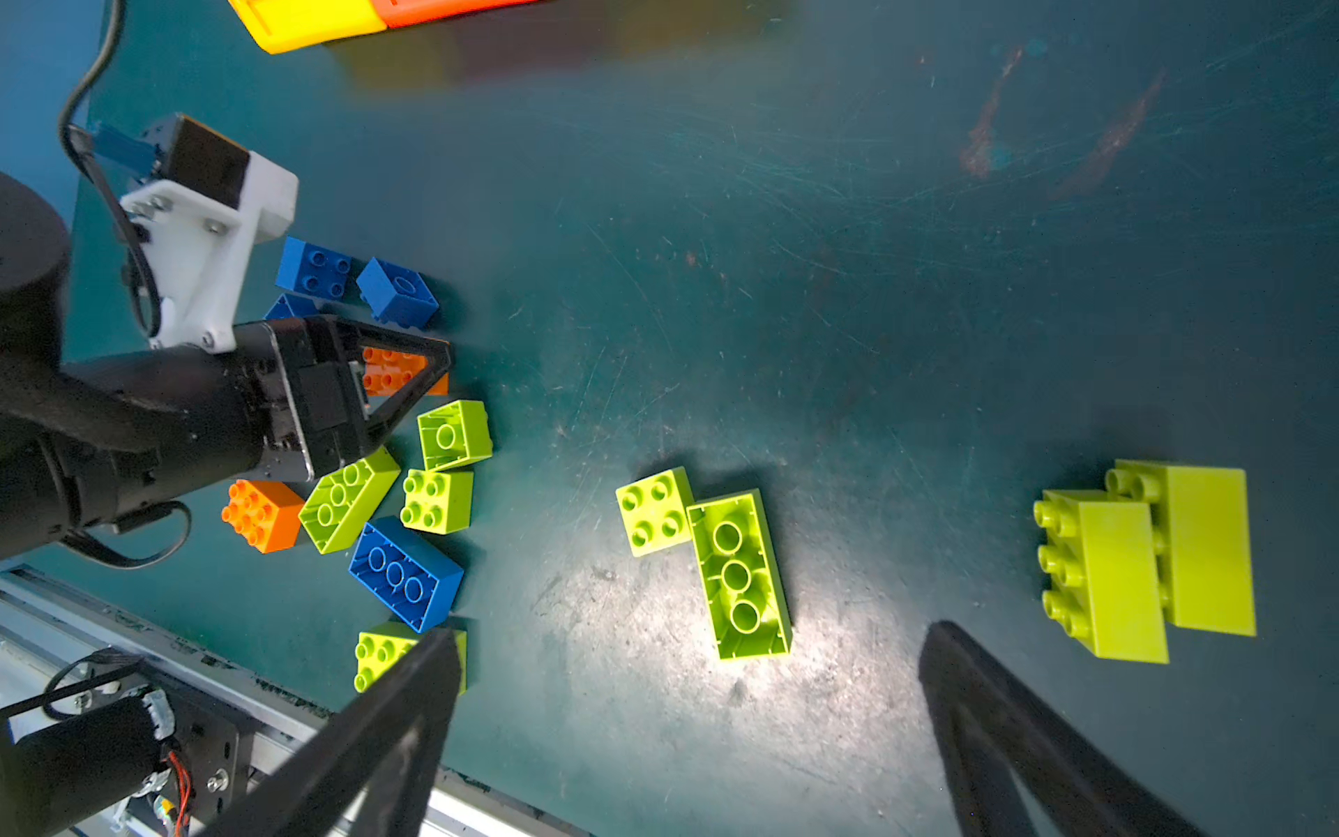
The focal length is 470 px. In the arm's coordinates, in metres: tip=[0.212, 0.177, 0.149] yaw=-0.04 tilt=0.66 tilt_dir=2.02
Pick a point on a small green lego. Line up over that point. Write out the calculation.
Small green lego: pixel (653, 501)
Spot straight below the gripper: (760, 538)
Error right in the image: about -0.049 m
Error up in the image: about 0.015 m
Image right, in the arm's axes = (cos(yaw), sin(yaw)) = (cos(-0.04), sin(-0.04)) = (0.999, -0.040)
Image up, in the arm's axes = (-sin(yaw), cos(yaw)) = (0.040, 0.999)
Move = error right * image right + error up * image up = -0.049 * (0.999, -0.040) + 0.015 * (0.040, 0.999) = (-0.048, 0.017) m
Goal = tip + move = (0.212, 0.177) + (-0.048, 0.017) = (0.164, 0.194) m
Distance to move = sqrt((-0.048)^2 + 0.017^2) = 0.051 m
Already lined up (within 0.02 m)? 0.051 >= 0.02, so no
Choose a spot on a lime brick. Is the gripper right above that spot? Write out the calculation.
Lime brick: pixel (1197, 498)
Spot straight below the gripper: (760, 538)
Error right in the image: about 0.143 m
Error up in the image: about 0.023 m
Image right, in the arm's axes = (cos(yaw), sin(yaw)) = (cos(-0.04), sin(-0.04)) = (0.999, -0.040)
Image up, in the arm's axes = (-sin(yaw), cos(yaw)) = (0.040, 0.999)
Move = error right * image right + error up * image up = 0.143 * (0.999, -0.040) + 0.023 * (0.040, 0.999) = (0.144, 0.017) m
Goal = tip + move = (0.212, 0.177) + (0.144, 0.017) = (0.356, 0.194) m
Distance to move = sqrt(0.144^2 + 0.017^2) = 0.145 m
Lined up (within 0.02 m)? 0.145 >= 0.02, so no
